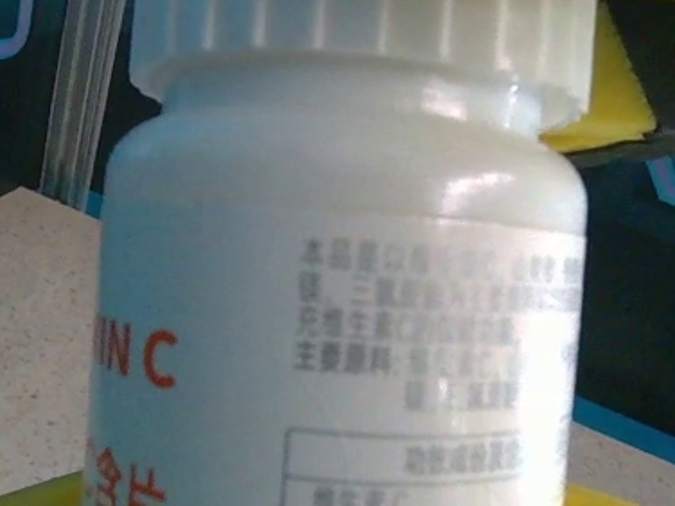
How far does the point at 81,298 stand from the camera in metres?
0.555

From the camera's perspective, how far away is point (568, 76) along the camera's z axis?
0.059m

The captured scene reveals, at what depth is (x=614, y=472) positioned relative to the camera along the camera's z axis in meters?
0.590

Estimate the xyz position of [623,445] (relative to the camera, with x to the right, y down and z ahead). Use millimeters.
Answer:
(252, 170, 631)

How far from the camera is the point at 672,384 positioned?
0.666 metres

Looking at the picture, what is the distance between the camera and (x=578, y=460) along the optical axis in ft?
1.934

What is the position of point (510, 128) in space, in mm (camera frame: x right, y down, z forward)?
(14, -10, 58)

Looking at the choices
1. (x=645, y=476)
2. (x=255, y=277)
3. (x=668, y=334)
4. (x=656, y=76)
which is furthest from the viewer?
(x=668, y=334)

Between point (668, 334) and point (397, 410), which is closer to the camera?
point (397, 410)

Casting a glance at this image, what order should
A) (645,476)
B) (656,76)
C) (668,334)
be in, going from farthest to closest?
(668,334) → (645,476) → (656,76)

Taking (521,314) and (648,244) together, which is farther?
(648,244)

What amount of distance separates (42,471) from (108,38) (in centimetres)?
42.3

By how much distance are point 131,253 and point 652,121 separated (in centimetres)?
8.0

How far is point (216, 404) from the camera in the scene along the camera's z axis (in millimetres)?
51

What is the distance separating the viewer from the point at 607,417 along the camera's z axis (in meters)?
0.681

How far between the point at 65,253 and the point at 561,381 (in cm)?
60.1

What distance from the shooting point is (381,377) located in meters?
0.050

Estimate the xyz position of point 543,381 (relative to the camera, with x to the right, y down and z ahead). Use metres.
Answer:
(0.017, 0.011, 0.059)

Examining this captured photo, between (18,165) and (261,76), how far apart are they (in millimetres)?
681

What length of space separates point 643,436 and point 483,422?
695 millimetres

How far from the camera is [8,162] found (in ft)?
2.097

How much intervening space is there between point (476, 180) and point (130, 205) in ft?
0.090

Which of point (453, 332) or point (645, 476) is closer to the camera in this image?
point (453, 332)
